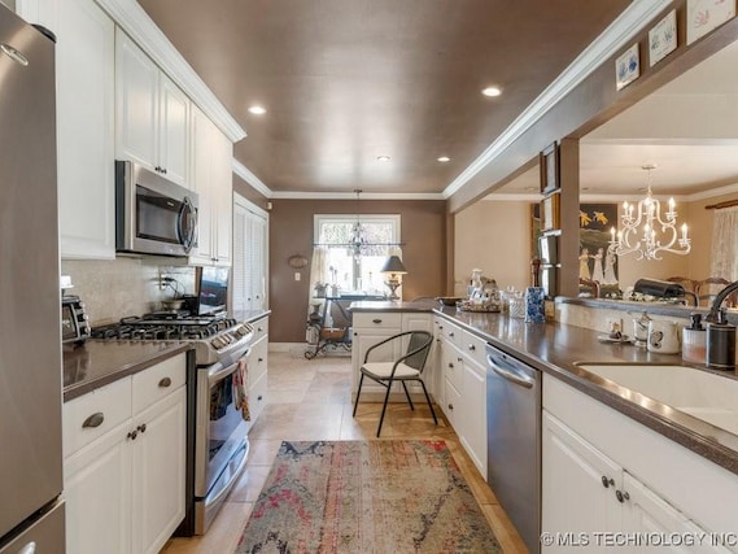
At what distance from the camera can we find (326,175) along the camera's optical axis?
5.46 m

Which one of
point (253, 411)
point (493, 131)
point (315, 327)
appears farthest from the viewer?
point (315, 327)

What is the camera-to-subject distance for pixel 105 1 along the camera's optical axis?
182cm

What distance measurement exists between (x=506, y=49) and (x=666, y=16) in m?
0.75

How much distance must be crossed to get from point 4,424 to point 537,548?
1740 millimetres

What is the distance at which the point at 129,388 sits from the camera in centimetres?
143

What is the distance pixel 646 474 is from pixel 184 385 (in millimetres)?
1731

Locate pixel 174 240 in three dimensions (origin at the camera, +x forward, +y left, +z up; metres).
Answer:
(2.39, 1.10, 0.21)

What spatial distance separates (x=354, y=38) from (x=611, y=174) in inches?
183

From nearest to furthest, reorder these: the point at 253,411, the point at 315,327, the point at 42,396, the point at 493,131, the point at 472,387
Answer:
the point at 42,396 → the point at 472,387 → the point at 253,411 → the point at 493,131 → the point at 315,327

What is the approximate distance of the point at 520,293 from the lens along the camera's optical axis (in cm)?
329

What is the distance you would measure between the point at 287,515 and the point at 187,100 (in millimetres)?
2513

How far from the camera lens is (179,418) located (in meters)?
1.85

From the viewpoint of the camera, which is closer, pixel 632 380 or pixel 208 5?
pixel 632 380

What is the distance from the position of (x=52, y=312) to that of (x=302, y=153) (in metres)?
3.75

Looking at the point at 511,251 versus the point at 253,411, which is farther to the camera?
the point at 511,251

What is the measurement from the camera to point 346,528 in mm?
2000

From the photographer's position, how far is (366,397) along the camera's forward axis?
399 cm

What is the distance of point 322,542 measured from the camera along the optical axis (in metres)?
1.89

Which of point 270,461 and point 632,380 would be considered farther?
point 270,461

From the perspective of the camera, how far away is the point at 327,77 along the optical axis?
105 inches

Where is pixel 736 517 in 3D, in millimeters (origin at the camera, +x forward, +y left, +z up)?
(773, -658, -430)

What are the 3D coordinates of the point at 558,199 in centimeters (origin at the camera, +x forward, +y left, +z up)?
(280, -124, 51)
